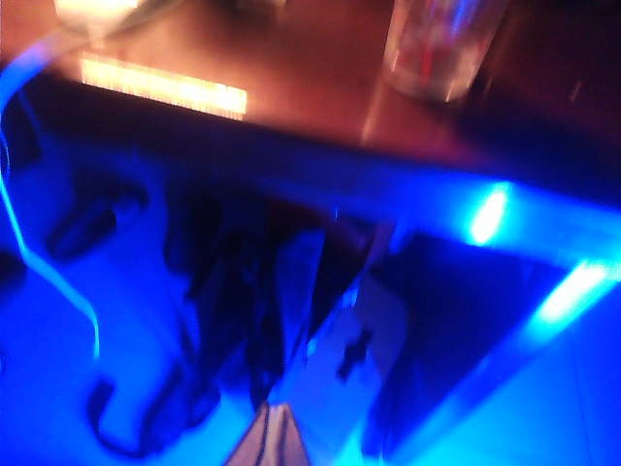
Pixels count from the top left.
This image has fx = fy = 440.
Depth comparison of pixel (7, 425) and the cup at (441, 44): the farther is pixel (7, 425).
The distance from the camera to pixel (97, 278) is 109.2 cm.
The camera sees pixel (209, 289) at a depth of 110.1 cm.
The distance separating the cup at (441, 44) and pixel (7, 425) is roughly 101.2 cm.
The depth of pixel (194, 400) is 92.1 cm.
From the viewpoint of this photo, pixel (399, 157) is 28.6 cm away.
The depth at pixel (510, 388) is 103.6 cm.
